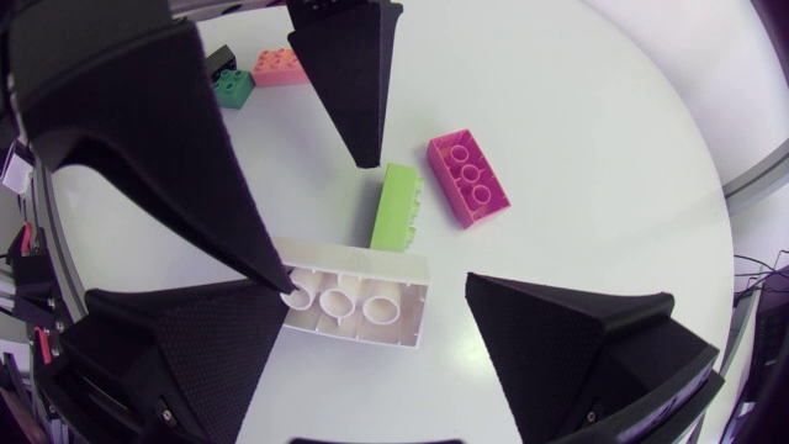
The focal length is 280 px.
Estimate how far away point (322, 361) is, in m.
0.155
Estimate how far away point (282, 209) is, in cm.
18.7
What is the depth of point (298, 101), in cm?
21.9
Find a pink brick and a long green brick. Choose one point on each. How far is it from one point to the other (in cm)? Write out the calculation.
Pink brick: at (461, 168), depth: about 18.5 cm
Long green brick: at (398, 205), depth: about 15.9 cm
Difference across the image: about 5.1 cm
Depth difference = 18.5 - 15.9 = 2.6 cm
Straight-line distance = sqrt(difference across the image^2 + depth difference^2) = sqrt(5.1^2 + 2.6^2) = 5.7 cm
